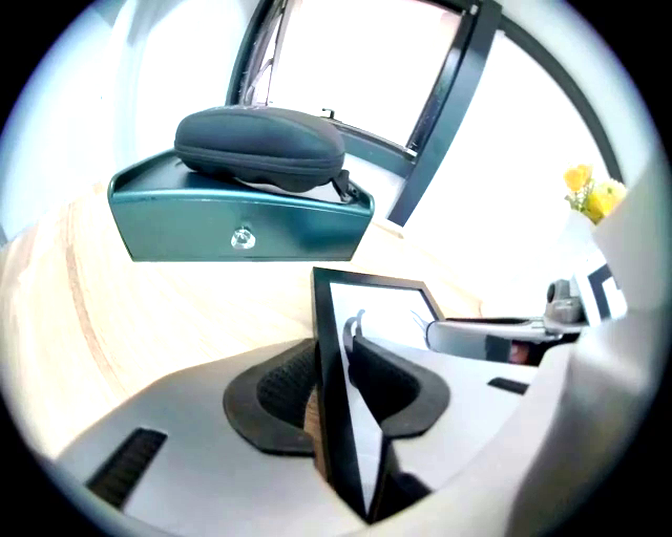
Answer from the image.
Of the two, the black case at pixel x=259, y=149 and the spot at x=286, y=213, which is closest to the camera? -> The black case at pixel x=259, y=149.
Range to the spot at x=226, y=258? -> Approximately 5.1 inches.
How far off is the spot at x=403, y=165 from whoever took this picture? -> Approximately 19.2 inches.
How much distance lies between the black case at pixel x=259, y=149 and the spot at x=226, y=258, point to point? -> Approximately 3.9 inches.
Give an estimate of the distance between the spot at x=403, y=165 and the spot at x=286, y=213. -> Approximately 22.2 inches.
